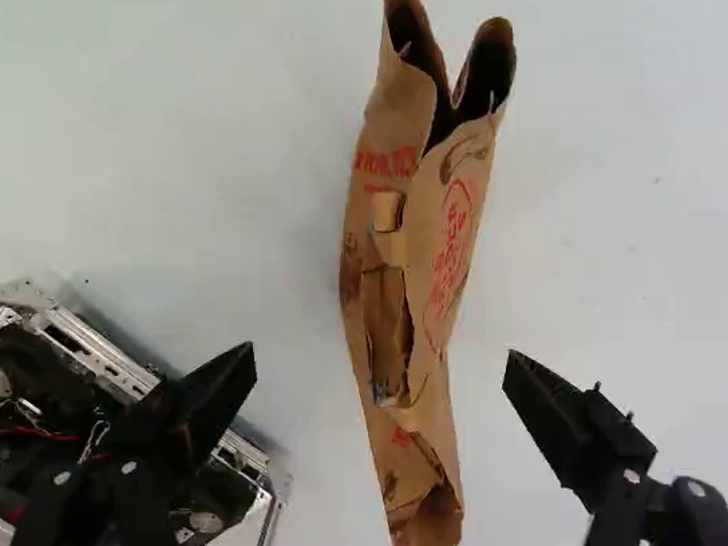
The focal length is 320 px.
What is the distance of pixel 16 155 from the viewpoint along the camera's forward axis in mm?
493

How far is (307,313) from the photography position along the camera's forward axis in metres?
0.56

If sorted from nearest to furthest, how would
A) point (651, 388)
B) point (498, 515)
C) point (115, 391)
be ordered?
point (115, 391)
point (651, 388)
point (498, 515)

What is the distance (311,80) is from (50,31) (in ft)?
1.16

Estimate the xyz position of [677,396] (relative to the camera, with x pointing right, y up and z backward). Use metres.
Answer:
(0.610, -0.240, -0.575)

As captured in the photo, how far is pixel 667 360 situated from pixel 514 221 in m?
0.41

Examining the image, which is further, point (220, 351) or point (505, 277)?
point (220, 351)

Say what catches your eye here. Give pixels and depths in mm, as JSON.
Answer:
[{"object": "bag", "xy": [414, 262], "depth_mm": 193}]

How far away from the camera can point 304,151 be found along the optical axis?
1.560ft

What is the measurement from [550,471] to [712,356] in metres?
0.38

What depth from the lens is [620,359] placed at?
55.6cm

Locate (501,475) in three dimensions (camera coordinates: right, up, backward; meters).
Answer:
(0.294, -0.437, -0.654)

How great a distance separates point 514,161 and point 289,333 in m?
0.46

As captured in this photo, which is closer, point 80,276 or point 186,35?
point 186,35

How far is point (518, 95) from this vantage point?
0.44 m

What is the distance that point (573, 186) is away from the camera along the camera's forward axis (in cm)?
47.1

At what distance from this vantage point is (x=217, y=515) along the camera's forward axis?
20.27 inches

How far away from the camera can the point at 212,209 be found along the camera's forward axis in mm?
507
